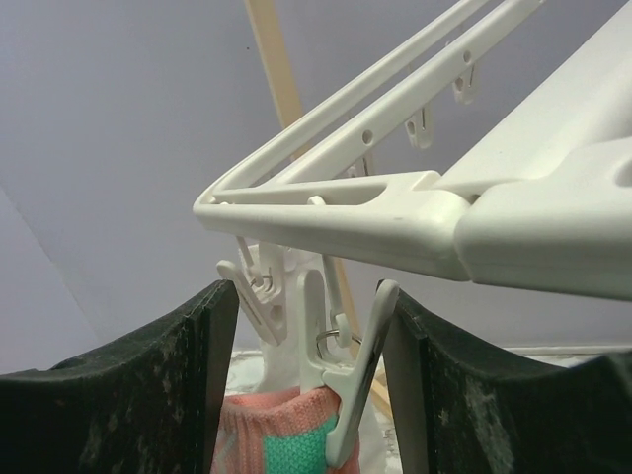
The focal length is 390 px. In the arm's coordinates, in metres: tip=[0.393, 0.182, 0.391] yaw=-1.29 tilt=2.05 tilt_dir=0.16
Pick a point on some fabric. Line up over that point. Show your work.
Fabric: at (273, 434)
Spot straight below the gripper: (303, 290)
Offset right in the picture ≈ -0.014 m
Offset up in the picture ≈ -0.043 m
Picture right, in the arm's axes = (cos(yaw), sin(yaw)) = (cos(-1.29), sin(-1.29)) = (0.277, -0.961)
Picture up, in the arm's axes = (-sin(yaw), cos(yaw)) = (0.961, 0.277)
Move = offset right × picture right + offset up × picture up = -0.014 × (0.277, -0.961) + (-0.043) × (0.961, 0.277) = (-0.045, 0.002) m
New position = tip + move = (0.393, 0.182) + (-0.045, 0.002) = (0.348, 0.184) m
Distance to move = √((-0.045)² + 0.002²) = 0.045 m
Lined up already (within 0.02 m)? 0.045 ≥ 0.02, so no
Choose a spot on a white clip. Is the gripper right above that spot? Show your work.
White clip: at (260, 283)
Spot straight below the gripper: (303, 290)
Offset right in the picture ≈ -0.024 m
Offset up in the picture ≈ 0.027 m
Picture right, in the arm's axes = (cos(yaw), sin(yaw)) = (cos(-1.29), sin(-1.29)) = (0.277, -0.961)
Picture up, in the arm's axes = (-sin(yaw), cos(yaw)) = (0.961, 0.277)
Move = offset right × picture right + offset up × picture up = -0.024 × (0.277, -0.961) + 0.027 × (0.961, 0.277) = (0.019, 0.031) m
New position = tip + move = (0.393, 0.182) + (0.019, 0.031) = (0.412, 0.213) m
Distance to move = √(0.019² + 0.031²) = 0.036 m
Lined up (within 0.02 m)? 0.036 ≥ 0.02, so no
